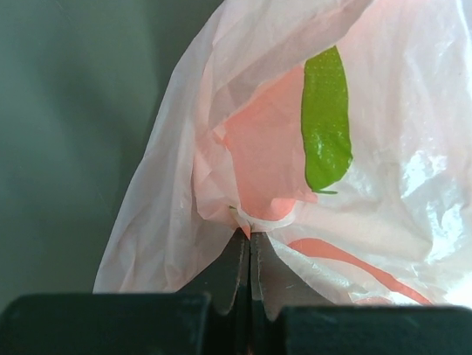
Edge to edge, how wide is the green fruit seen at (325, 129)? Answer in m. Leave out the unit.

0.021

